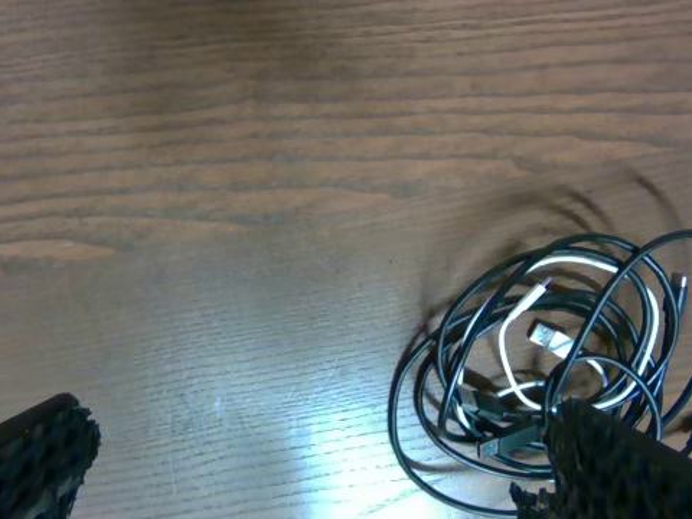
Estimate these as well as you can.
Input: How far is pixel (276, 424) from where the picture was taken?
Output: 28.0 centimeters
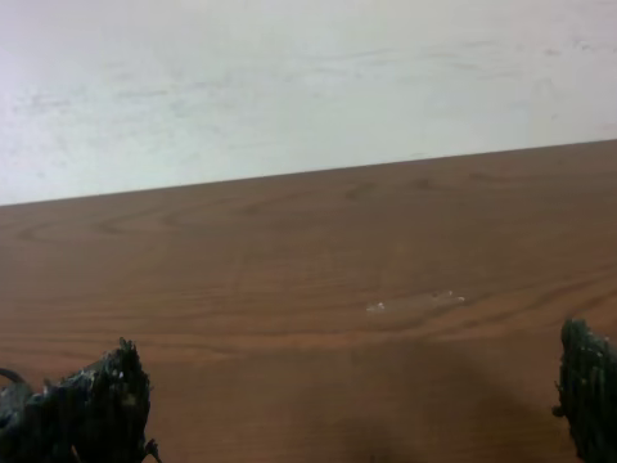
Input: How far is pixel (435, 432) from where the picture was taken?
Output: 24.8 centimeters
